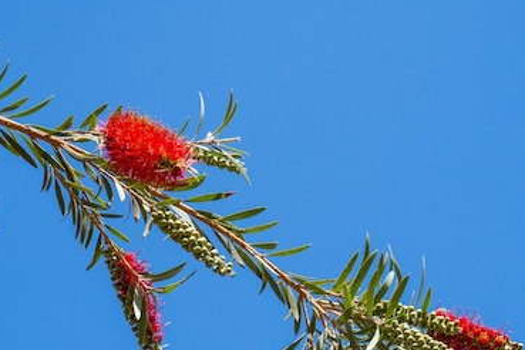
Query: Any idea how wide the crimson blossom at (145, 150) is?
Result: 0.05 m
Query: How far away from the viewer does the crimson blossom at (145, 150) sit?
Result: 1.22 m
